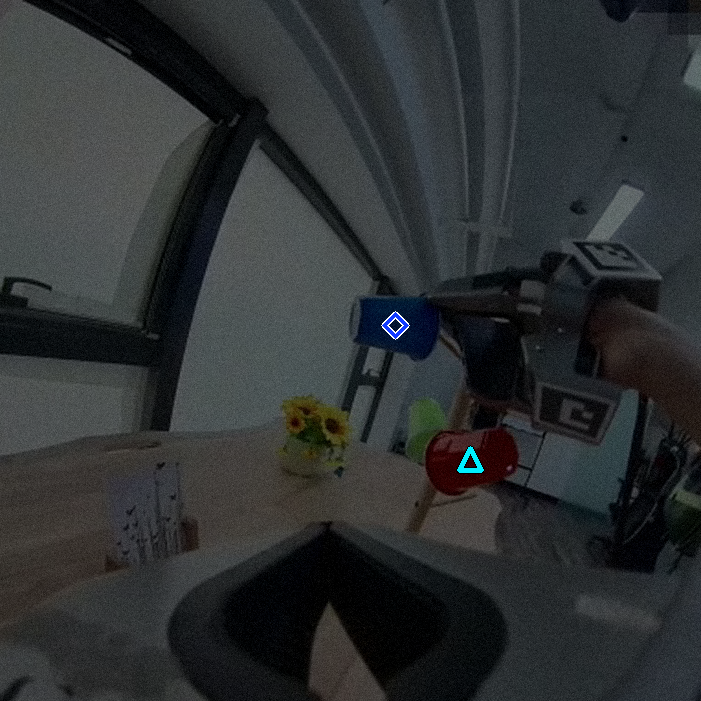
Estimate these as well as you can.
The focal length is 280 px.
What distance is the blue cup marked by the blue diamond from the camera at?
0.262 m
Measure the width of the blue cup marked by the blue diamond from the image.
0.053 m
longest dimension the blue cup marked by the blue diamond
0.089 m
